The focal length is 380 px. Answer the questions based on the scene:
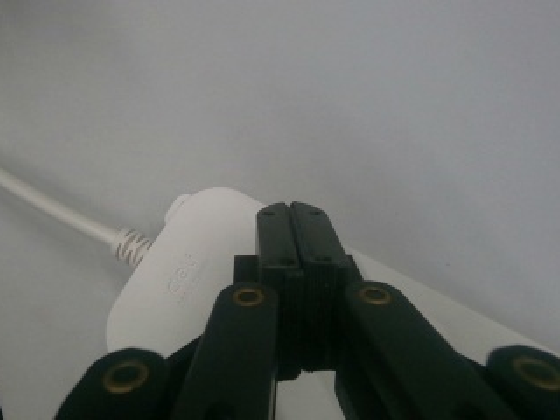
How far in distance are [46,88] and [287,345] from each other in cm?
18.2

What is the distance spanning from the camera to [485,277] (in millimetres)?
162

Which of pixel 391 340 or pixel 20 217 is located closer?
pixel 391 340

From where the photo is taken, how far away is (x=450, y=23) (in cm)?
21.2

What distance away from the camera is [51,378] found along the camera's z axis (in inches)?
5.31

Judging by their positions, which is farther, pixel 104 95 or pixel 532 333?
pixel 104 95

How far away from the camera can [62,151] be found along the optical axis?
6.67 inches

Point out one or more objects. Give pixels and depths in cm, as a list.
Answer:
- strain relief (128,242): 13.4 cm

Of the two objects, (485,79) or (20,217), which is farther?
(485,79)

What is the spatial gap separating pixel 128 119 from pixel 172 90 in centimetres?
2.6

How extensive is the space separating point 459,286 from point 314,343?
0.10 meters

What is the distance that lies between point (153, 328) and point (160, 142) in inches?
3.64

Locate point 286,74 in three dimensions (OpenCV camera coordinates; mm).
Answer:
(3, -69, 193)

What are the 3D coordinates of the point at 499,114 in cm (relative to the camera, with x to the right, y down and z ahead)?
(10.5, -4.6, 19.2)

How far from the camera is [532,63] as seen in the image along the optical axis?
20.5cm

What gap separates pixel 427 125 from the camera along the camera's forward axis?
187 millimetres

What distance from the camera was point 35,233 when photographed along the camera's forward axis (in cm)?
15.4

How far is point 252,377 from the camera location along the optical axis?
0.05m
